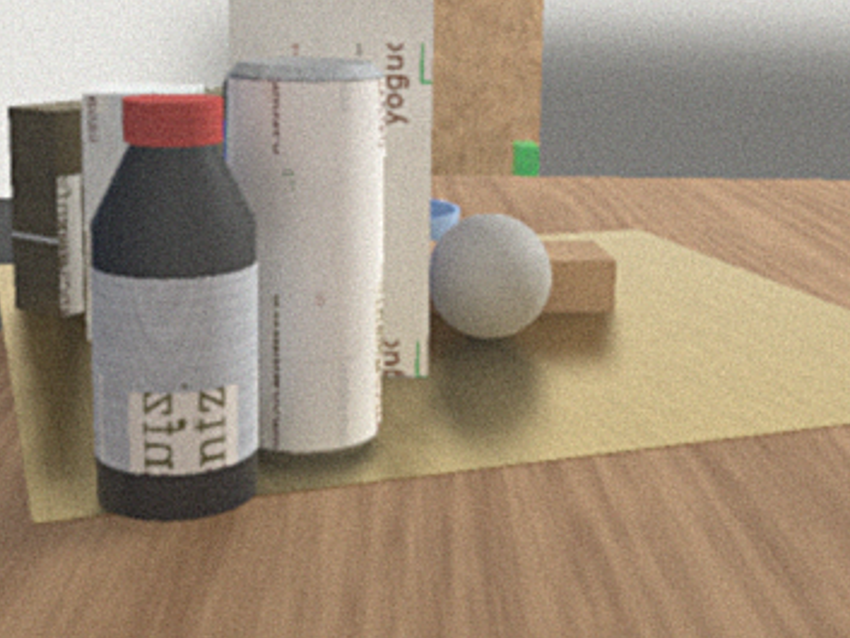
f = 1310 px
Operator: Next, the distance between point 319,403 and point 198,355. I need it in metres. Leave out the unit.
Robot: 0.063
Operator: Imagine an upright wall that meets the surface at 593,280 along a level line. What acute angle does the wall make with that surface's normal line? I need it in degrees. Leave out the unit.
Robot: 90
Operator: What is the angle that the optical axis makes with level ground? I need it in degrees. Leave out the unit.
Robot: 15
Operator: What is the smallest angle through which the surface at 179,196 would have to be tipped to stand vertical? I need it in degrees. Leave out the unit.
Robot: 26
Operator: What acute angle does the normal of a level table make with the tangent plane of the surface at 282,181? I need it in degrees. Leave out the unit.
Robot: 0
